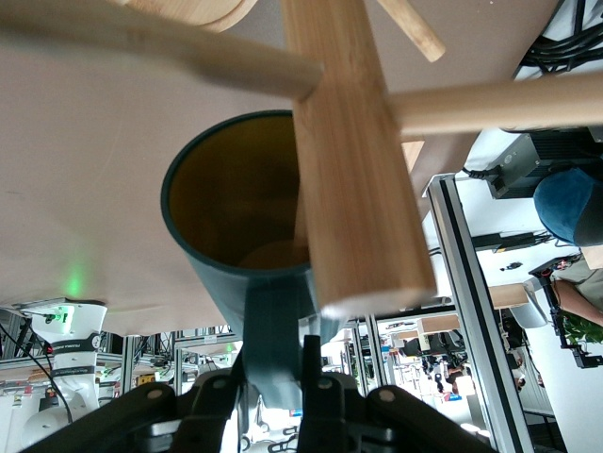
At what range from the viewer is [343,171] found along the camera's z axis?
3.10 inches

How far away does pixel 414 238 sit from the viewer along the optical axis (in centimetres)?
7.3

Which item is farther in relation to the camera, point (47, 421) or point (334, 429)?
point (47, 421)

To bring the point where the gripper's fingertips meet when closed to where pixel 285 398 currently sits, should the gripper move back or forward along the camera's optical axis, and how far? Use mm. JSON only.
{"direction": "back", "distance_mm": 32}

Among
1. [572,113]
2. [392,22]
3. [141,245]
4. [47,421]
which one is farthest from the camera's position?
[47,421]

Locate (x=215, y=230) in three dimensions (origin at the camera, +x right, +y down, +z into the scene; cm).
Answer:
(-4.3, 0.0, 17.6)

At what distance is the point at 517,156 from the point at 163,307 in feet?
3.860

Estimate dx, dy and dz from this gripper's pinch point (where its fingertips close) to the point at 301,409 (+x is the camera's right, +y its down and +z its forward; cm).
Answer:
(0.9, 0.5, -2.7)

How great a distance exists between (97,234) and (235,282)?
688 millimetres

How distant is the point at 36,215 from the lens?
1.975 feet

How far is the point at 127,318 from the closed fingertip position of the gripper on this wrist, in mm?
1423

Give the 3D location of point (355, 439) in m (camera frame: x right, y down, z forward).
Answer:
(0.015, 0.062, 0.108)

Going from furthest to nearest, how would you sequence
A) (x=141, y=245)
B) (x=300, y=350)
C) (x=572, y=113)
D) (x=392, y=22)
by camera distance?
(x=141, y=245)
(x=392, y=22)
(x=300, y=350)
(x=572, y=113)

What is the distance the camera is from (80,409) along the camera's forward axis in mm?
1029

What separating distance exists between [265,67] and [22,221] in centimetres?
71.3

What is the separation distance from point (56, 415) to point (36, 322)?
0.966 feet

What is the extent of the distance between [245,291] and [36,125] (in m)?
0.436

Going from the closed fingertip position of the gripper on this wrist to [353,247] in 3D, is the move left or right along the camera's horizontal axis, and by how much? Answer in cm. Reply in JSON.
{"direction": "right", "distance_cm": 2.0}

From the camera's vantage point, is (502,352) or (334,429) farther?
(502,352)

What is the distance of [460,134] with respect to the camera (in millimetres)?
527

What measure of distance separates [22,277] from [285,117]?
0.980m

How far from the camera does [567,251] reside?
126.9 centimetres

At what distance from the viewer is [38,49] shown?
5.8cm

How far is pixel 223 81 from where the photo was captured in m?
0.075

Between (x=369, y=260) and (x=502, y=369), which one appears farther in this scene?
(x=502, y=369)

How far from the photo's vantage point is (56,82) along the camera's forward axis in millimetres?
365

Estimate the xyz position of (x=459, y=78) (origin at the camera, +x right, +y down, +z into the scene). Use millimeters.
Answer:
(182, -179, 427)
